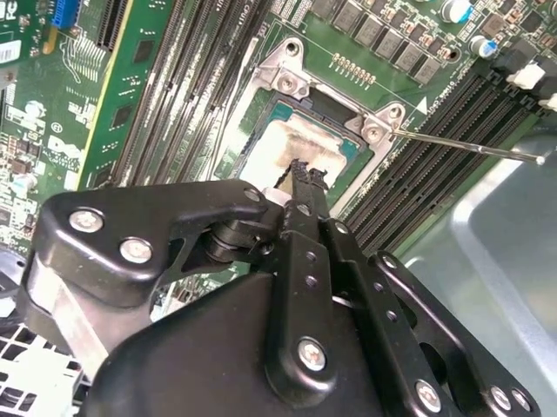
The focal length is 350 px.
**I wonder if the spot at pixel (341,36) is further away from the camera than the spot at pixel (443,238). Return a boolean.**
false

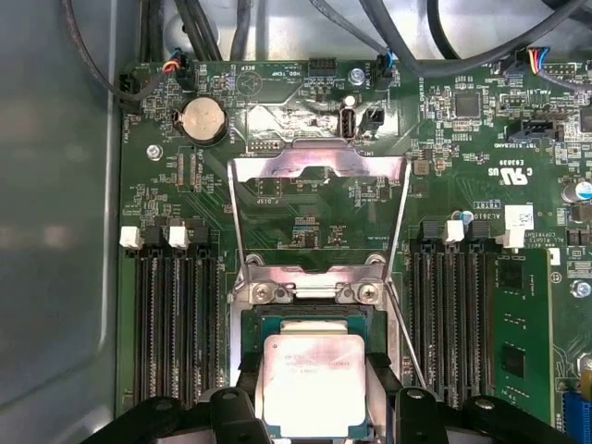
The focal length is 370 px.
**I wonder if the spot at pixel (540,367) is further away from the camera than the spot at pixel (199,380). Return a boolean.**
false

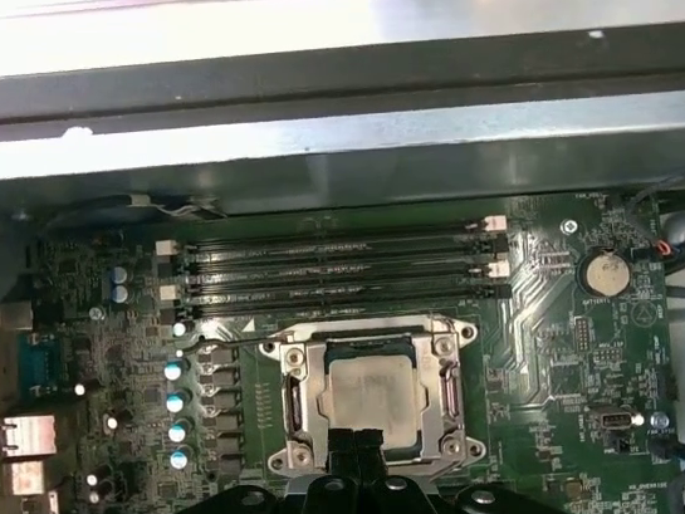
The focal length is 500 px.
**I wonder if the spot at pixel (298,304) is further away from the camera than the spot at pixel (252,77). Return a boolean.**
true

